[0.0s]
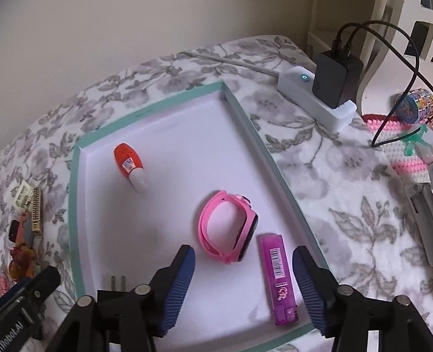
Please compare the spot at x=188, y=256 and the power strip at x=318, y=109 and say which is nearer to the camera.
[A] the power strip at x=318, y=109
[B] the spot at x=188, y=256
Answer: B
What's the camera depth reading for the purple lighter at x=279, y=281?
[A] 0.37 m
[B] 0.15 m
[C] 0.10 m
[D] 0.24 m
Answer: B
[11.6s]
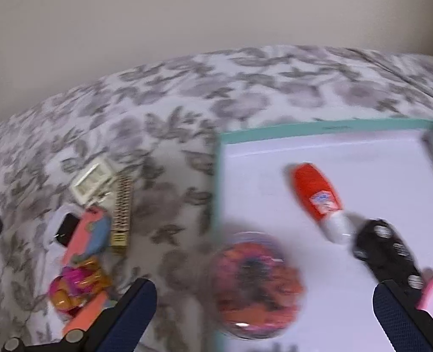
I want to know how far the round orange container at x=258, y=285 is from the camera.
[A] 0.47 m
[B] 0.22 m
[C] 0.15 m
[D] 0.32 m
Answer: C
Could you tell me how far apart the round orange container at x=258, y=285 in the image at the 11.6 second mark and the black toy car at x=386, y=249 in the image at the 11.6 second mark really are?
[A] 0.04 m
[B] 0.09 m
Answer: B
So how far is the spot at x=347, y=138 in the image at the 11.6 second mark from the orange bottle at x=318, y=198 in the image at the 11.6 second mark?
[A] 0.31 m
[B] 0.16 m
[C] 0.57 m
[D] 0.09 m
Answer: D
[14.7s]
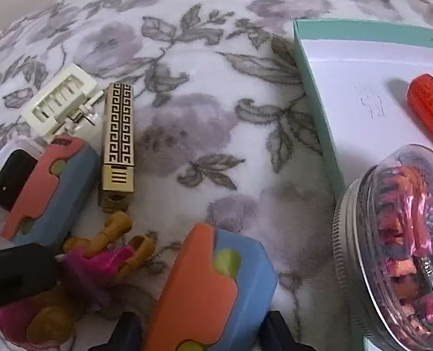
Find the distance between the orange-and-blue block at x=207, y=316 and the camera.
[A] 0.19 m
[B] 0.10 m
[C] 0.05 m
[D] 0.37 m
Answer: B
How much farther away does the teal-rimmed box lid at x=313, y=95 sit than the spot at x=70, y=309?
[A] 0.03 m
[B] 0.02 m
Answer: A
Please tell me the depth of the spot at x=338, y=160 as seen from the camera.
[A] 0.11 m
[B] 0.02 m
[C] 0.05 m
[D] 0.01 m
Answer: A
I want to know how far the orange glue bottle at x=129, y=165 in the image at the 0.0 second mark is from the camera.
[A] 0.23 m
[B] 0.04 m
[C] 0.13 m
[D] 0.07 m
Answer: A
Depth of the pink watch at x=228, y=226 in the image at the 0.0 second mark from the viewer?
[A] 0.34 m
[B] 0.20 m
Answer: B
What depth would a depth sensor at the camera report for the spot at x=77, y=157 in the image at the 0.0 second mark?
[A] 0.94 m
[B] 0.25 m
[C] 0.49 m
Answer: B
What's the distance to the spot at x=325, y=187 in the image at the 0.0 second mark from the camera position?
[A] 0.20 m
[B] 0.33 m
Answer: A
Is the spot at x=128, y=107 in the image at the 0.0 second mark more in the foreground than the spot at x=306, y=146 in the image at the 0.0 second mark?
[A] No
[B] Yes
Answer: A
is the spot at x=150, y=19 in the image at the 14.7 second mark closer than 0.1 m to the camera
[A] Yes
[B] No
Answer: B
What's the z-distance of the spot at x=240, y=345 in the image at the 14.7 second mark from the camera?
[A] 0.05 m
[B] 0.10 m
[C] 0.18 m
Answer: B
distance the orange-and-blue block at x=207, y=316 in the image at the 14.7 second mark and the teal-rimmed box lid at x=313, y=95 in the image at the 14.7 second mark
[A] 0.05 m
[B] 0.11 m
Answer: B
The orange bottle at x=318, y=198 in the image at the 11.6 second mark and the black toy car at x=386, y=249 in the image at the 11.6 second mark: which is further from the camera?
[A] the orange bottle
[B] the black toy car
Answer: A
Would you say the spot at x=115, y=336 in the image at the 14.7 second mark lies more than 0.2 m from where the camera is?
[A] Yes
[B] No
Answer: B
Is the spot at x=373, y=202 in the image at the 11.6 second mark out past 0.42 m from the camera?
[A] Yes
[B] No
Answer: B
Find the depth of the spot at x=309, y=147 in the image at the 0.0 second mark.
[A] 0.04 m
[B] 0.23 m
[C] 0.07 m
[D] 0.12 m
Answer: B
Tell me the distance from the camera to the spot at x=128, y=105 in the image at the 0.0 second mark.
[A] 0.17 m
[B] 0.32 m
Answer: B
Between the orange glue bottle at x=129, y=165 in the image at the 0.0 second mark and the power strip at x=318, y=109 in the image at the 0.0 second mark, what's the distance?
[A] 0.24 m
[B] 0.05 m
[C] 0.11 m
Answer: A
